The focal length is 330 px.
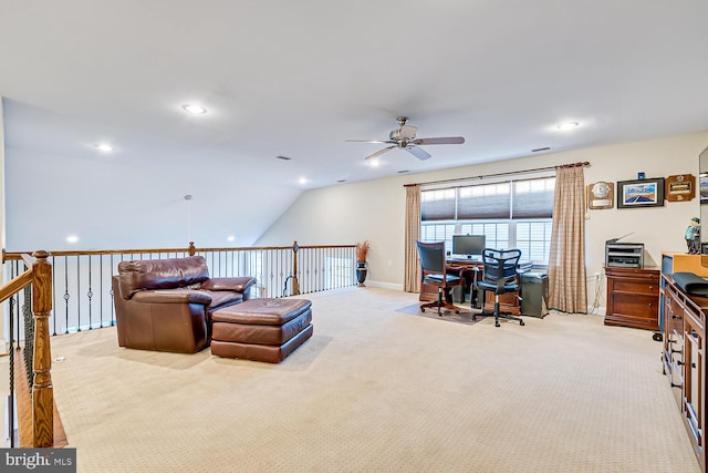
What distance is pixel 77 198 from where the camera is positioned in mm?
5930

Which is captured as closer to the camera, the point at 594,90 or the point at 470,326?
the point at 594,90

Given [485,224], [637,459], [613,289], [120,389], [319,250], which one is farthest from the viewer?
[319,250]

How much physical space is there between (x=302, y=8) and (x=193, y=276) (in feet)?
10.6

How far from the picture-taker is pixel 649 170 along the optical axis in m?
4.36

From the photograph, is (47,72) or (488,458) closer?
(488,458)

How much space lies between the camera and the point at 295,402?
227 cm

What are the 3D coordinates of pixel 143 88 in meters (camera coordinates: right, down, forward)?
(-1.86, -1.31, 2.89)

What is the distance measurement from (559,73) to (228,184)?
6614 mm

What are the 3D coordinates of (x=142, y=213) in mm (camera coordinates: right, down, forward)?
(-4473, -491, 6918)

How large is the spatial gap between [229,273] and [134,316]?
23.9 ft

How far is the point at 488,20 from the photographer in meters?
1.99

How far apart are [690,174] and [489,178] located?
2490 millimetres

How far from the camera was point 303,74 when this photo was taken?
268cm

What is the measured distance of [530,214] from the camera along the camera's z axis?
538 centimetres

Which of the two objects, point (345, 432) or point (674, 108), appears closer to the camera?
point (345, 432)

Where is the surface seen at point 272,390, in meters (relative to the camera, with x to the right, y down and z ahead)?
(-0.61, 1.15, 2.45)

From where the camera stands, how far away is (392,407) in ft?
7.29

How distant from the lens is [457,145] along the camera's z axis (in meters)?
4.64

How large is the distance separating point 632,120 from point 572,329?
8.25 feet

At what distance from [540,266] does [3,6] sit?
6.32 m

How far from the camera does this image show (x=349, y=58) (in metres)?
2.43

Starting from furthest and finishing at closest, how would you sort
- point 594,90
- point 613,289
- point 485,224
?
1. point 485,224
2. point 613,289
3. point 594,90
